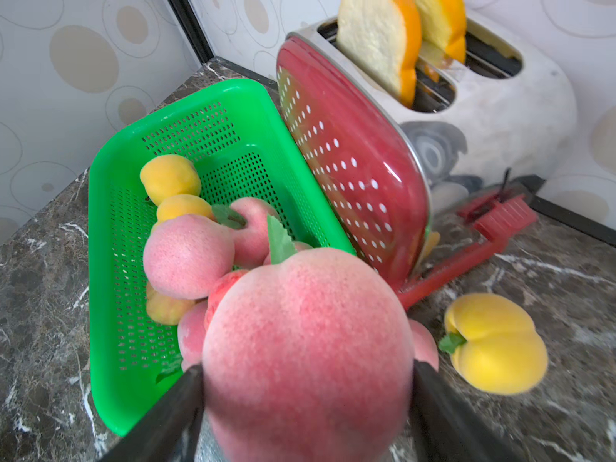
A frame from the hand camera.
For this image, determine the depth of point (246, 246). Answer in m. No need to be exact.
0.29 meters or so.
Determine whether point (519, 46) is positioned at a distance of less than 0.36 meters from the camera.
yes
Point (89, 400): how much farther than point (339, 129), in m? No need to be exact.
It's 0.13 meters deeper.
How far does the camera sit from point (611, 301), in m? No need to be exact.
Roughly 0.28 meters.
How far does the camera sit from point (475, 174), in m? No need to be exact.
The depth is 0.17 meters.
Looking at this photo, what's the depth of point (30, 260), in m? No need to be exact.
The camera is 0.44 meters from point (30, 260).
